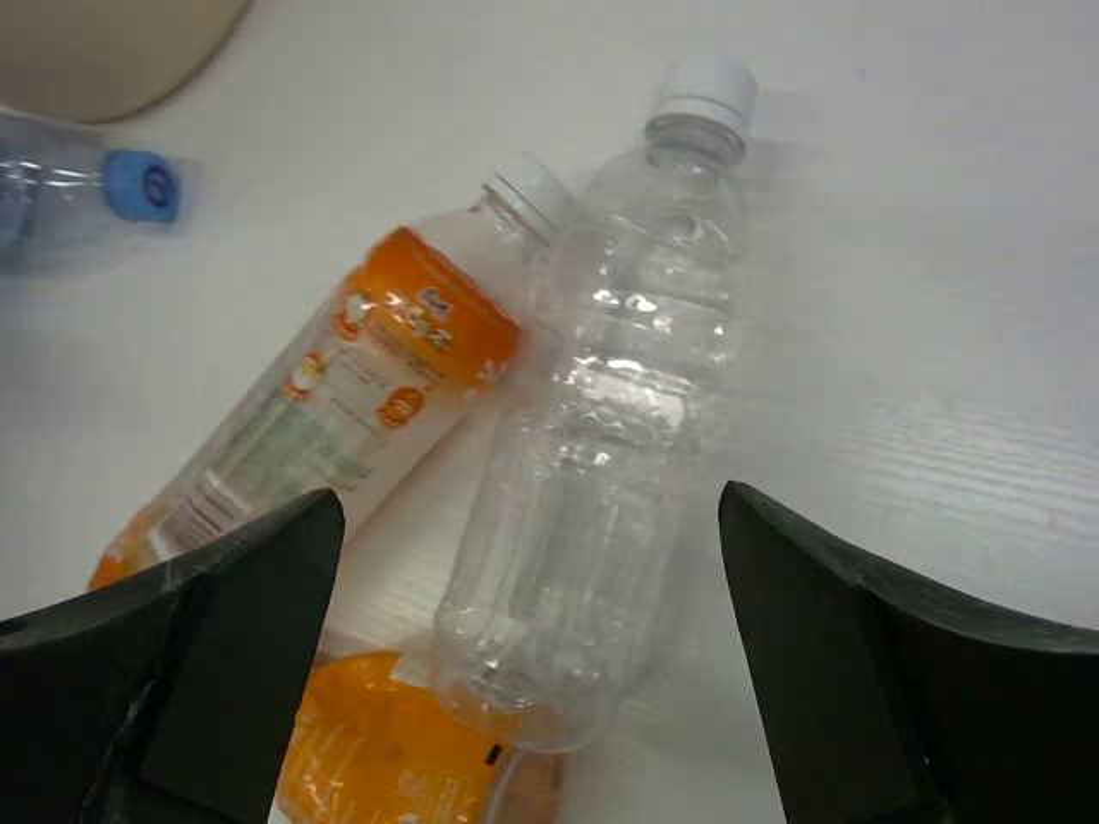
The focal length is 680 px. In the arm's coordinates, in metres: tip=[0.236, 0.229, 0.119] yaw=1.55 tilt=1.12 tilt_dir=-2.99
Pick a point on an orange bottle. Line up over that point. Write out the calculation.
Orange bottle: pixel (335, 421)
Where the gripper would land: (615, 522)
Offset right in the image: about -0.082 m
Offset up in the image: about 0.032 m
Image right, in the arm's axes = (cos(yaw), sin(yaw)) = (cos(1.55), sin(1.55)) = (0.021, 1.000)
Image up, in the arm's axes = (-sin(yaw), cos(yaw)) = (-1.000, 0.021)
Move = offset right * image right + offset up * image up = -0.082 * (0.021, 1.000) + 0.032 * (-1.000, 0.021) = (-0.034, -0.081) m
Target = tip + move = (0.236, 0.229) + (-0.034, -0.081) = (0.202, 0.148) m
Length of the move = sqrt((-0.034)^2 + (-0.081)^2) = 0.088 m
Already lined up (within 0.02 m)? 0.088 >= 0.02, so no
